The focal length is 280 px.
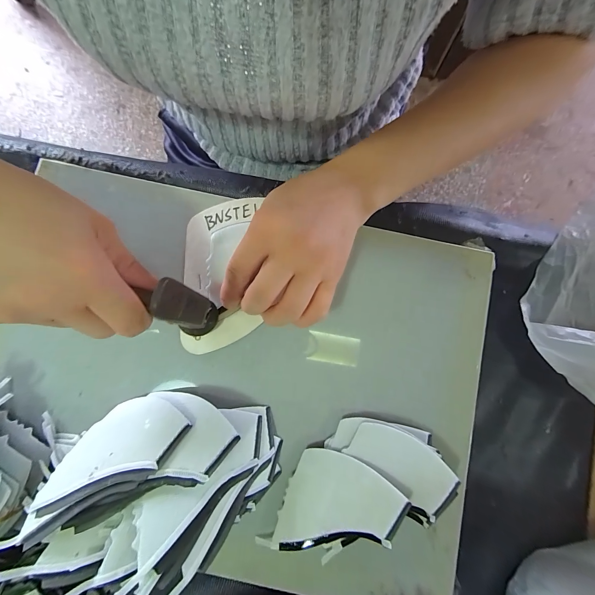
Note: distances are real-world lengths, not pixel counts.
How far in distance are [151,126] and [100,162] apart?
3.366ft

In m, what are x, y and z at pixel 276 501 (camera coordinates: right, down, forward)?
(-0.016, 0.156, 0.212)

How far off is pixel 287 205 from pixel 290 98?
6.2cm

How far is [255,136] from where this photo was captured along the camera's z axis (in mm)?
257

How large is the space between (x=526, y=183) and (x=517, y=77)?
1.08m

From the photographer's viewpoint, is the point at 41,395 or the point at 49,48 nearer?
the point at 41,395

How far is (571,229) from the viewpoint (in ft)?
0.83

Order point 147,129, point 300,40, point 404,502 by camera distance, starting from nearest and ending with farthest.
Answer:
point 300,40
point 404,502
point 147,129

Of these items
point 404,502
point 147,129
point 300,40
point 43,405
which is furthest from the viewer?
point 147,129

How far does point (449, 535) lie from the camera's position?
0.21 metres

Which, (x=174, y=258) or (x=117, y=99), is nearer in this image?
(x=174, y=258)

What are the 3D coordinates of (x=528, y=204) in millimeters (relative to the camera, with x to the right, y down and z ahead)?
(820, -329, 986)

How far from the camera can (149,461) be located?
6.81 inches

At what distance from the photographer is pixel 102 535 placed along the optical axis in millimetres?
170

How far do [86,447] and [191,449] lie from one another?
0.08 metres

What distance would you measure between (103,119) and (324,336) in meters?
1.34

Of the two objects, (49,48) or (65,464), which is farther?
(49,48)

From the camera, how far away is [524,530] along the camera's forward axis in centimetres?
22.6

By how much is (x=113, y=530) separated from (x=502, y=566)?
0.29 metres

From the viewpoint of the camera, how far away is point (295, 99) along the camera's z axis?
0.17m

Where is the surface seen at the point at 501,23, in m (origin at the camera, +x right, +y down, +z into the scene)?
(0.134, -0.181, 0.183)

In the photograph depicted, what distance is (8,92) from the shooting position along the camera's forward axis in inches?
42.12

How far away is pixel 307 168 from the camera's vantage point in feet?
1.07
